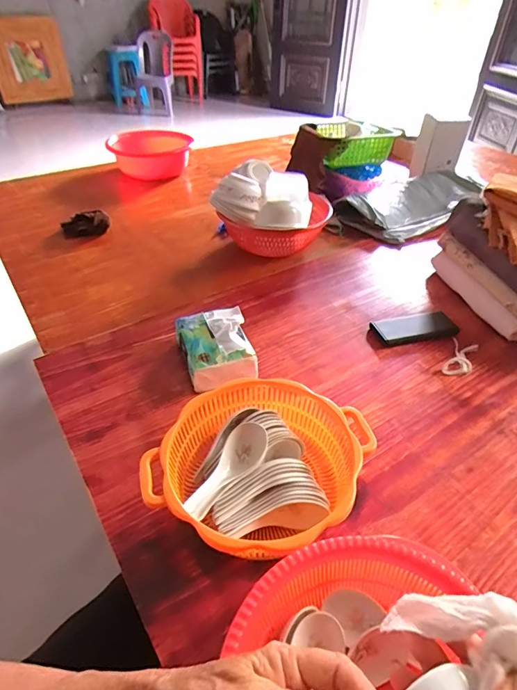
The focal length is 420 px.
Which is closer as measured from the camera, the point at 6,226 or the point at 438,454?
the point at 438,454

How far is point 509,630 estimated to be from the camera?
22.4cm

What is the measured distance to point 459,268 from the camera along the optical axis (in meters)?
0.831

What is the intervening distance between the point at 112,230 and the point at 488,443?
0.943 metres

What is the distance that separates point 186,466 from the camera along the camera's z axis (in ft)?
1.722

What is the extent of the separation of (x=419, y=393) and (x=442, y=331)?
16.2cm

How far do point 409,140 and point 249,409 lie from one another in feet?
4.854

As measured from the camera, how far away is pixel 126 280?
2.908 ft

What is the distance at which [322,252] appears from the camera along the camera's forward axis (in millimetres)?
1006

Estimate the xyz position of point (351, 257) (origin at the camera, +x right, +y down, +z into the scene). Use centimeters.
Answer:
(22.1, -20.8, 98.1)

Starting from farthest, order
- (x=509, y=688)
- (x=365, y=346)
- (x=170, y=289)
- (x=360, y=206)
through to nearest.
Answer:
(x=360, y=206)
(x=170, y=289)
(x=365, y=346)
(x=509, y=688)

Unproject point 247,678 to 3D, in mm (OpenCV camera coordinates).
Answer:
(-7, 192, 239)

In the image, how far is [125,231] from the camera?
3.406 ft

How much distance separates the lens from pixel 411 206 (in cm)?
112.9

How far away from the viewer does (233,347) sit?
25.57 inches

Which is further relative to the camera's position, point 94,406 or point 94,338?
point 94,338

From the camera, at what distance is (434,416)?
612 millimetres

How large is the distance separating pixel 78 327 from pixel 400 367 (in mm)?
577

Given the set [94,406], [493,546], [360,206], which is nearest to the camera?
[493,546]

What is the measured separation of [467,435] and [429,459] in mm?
74

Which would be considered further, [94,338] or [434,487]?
[94,338]

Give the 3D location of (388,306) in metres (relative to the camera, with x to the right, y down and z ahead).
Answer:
(0.256, -0.076, 0.823)

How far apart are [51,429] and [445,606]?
1.338 metres
